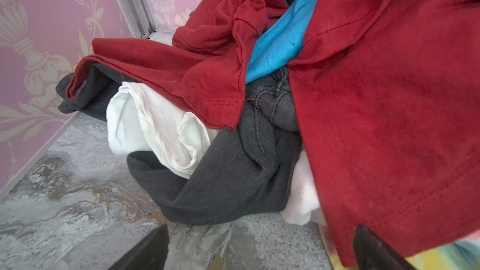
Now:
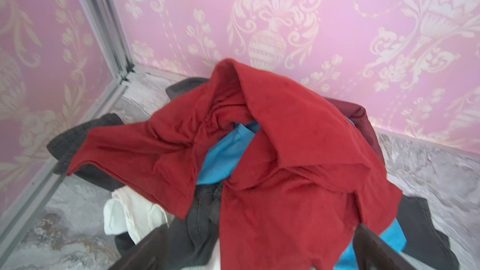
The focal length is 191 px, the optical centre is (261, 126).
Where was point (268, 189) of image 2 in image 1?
[385, 31]
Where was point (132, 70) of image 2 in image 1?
[155, 31]
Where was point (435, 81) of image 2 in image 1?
out of view
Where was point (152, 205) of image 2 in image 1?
[184, 114]
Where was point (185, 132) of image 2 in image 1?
[220, 17]
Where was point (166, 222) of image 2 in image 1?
[207, 139]
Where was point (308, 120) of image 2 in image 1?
out of view
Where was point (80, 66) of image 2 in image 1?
[96, 16]
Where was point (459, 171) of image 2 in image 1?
out of view
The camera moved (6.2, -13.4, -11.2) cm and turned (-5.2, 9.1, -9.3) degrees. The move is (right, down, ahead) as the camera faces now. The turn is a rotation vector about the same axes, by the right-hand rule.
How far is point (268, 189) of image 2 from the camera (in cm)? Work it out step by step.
Match in image 1: (385, 31)
Lens distortion: small, but non-square pixels can throw off triangulation
Depth ≈ 24.6 cm
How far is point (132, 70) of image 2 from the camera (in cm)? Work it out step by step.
Match in image 1: (155, 31)
Lens distortion: small, but non-square pixels can throw off triangulation
Depth ≈ 46.6 cm
